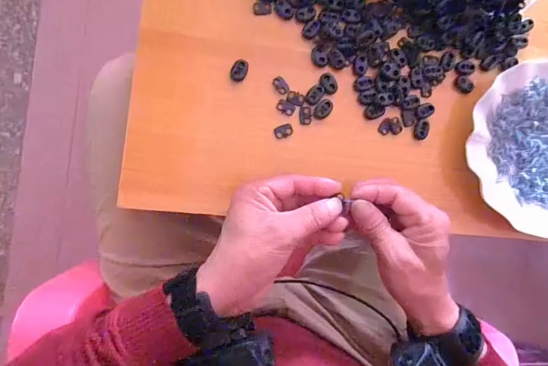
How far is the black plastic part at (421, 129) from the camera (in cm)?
35.2
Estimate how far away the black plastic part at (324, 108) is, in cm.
33.8
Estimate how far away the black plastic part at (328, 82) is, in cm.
34.1
